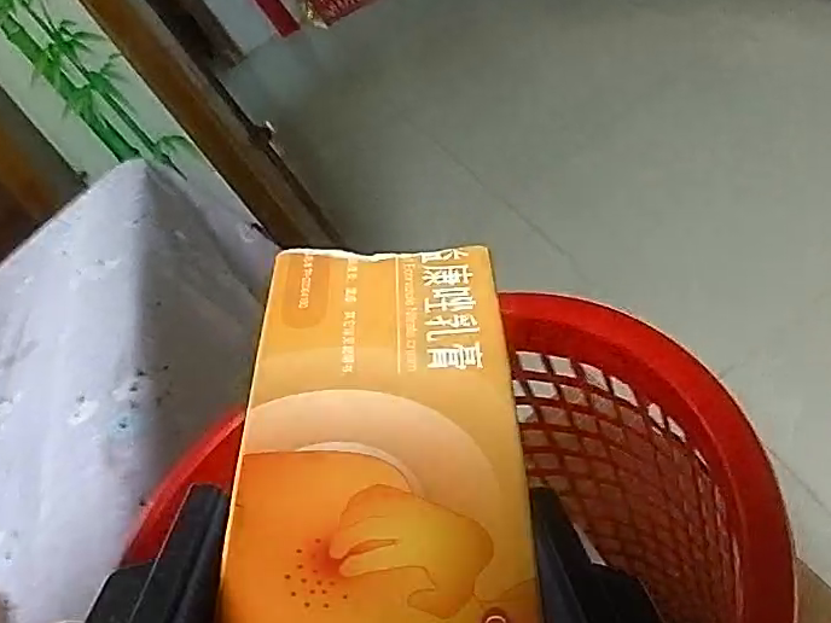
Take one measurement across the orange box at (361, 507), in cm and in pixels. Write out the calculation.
Physical size ≈ 4.5 cm
Edge pixels: (231, 507), (528, 507)
Size in the image = 528 − 231 = 297 px
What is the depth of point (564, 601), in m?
0.09
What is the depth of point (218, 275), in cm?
65.7
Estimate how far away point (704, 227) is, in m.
1.34
